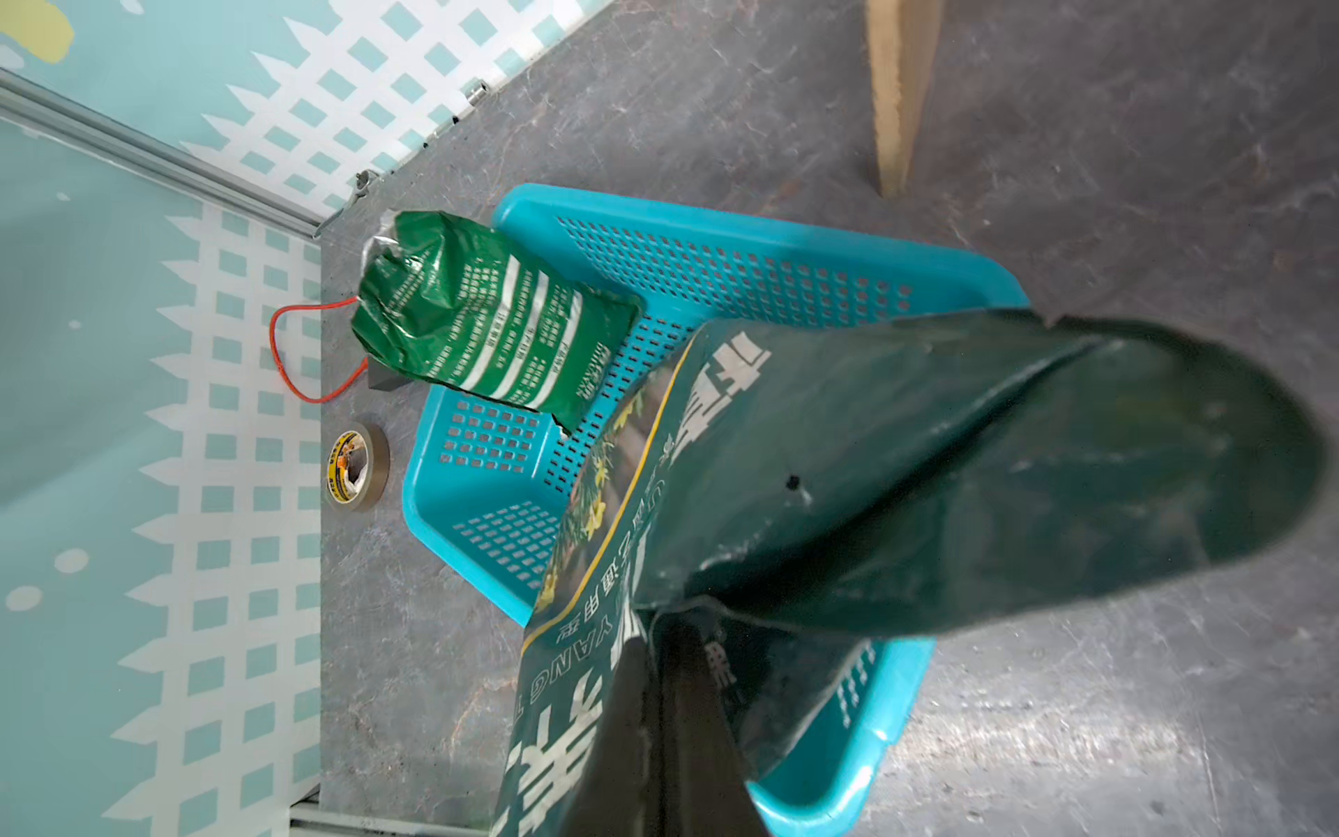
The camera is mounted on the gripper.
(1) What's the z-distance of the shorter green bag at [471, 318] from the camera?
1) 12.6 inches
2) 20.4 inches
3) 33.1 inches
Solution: 1
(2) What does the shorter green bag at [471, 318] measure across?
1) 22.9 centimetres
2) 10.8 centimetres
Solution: 2
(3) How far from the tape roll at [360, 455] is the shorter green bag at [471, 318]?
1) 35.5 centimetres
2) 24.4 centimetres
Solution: 1
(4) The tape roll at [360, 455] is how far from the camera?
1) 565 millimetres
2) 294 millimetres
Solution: 1
